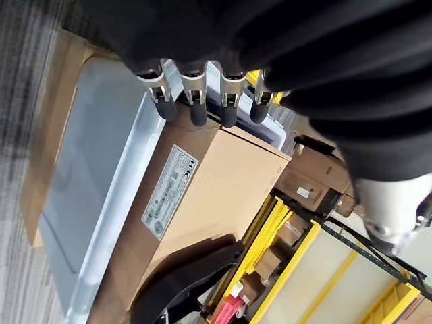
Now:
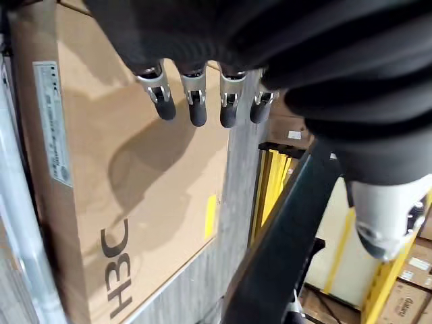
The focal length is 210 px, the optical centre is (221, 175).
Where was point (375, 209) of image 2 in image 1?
on the gripper
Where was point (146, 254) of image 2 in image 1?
hidden
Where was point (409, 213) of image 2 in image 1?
on the gripper
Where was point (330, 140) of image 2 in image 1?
on the gripper
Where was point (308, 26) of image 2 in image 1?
on the gripper
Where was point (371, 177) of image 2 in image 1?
on the gripper
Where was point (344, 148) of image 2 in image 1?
on the gripper
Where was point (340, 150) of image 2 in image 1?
on the gripper
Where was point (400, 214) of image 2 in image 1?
on the gripper
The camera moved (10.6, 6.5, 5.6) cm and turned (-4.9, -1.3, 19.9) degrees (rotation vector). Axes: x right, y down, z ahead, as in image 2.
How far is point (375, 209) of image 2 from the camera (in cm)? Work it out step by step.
In image 1: it moves with the camera, so can't triangulate
Depth ~ 7.3 cm
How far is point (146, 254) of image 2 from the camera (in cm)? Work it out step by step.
In image 1: hidden, so can't triangulate
Depth ~ 36.1 cm
